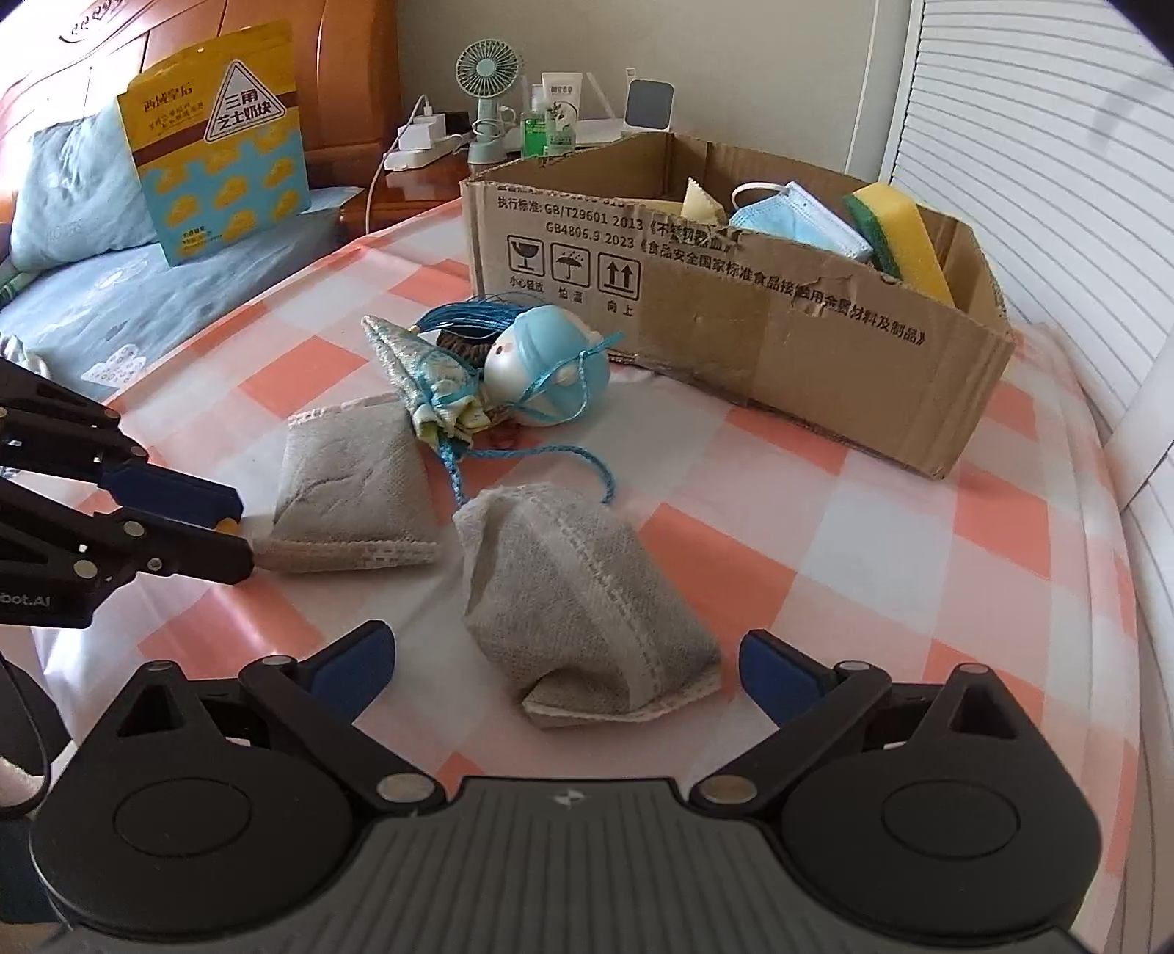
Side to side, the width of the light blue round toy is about 0.045 m.
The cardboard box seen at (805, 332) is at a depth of 0.193 m.
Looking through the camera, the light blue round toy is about 0.194 m away.
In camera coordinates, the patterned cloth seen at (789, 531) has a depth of 0.190 m.
